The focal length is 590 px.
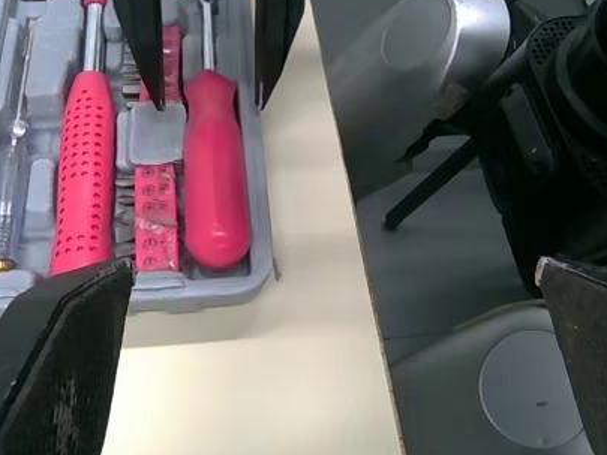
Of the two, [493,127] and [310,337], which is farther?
[493,127]

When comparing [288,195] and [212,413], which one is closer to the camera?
[212,413]

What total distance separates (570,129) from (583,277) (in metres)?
0.225

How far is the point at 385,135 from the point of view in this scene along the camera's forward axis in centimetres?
42.0

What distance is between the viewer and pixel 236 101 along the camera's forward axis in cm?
24.9

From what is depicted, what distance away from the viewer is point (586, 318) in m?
0.089

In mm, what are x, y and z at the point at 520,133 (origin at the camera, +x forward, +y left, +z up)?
(310, -115, 49)

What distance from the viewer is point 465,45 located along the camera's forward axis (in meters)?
0.368

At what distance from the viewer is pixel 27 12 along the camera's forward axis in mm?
267

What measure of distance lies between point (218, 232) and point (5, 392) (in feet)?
0.478

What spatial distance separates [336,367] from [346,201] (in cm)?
7.2

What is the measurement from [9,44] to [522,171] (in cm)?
25.8

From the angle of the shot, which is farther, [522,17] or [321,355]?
[522,17]

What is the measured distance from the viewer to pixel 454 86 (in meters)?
0.376

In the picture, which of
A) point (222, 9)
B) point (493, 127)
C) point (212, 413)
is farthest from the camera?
point (493, 127)

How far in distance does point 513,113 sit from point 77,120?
8.66 inches

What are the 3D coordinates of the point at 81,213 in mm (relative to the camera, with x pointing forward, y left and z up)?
(215, 82, 5)

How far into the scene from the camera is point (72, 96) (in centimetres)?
24.1

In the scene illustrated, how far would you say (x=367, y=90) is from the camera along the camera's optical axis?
0.415m

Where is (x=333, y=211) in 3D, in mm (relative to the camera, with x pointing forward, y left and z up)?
(248, -13, 7)

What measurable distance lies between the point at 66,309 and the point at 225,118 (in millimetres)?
169

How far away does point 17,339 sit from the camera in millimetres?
68

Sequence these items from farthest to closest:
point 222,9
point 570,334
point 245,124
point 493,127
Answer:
point 493,127 > point 222,9 > point 245,124 > point 570,334
